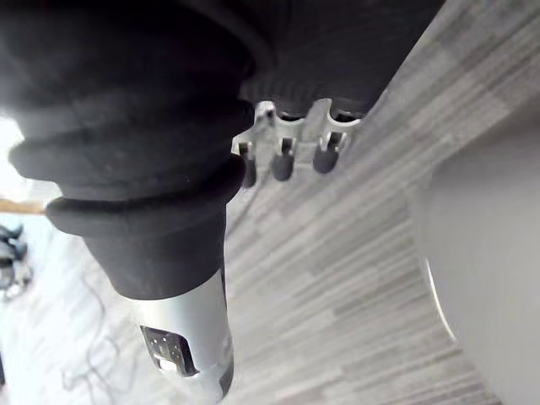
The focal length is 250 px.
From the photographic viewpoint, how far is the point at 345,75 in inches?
2.83

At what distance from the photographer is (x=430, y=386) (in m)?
0.545

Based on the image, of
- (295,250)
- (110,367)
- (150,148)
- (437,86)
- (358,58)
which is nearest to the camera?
(150,148)

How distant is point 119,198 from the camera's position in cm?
4.8

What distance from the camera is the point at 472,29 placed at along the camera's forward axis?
1.690ft

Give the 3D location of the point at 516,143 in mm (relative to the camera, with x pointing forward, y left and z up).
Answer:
(164, -166, 46)

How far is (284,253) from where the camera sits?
74.8 cm

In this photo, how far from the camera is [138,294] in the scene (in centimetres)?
6.0

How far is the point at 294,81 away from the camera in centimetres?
7.2

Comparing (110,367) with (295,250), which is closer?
(295,250)

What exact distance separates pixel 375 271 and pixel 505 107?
419mm

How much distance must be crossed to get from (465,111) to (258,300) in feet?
2.298

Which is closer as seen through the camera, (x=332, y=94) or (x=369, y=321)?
(x=332, y=94)

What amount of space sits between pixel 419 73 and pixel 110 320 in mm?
1563

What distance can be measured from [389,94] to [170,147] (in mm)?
695

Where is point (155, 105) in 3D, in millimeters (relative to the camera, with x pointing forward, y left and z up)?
(42, 18, 18)

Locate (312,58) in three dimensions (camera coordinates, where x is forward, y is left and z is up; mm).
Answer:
(64, -13, 39)

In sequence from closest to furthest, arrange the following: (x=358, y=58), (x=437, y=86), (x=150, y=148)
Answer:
(x=150, y=148)
(x=358, y=58)
(x=437, y=86)

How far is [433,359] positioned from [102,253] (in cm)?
70.4

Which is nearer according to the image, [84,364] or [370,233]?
[370,233]

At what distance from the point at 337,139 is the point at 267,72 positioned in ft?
0.285

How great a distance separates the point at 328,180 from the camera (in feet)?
2.236

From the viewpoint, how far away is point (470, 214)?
0.177m
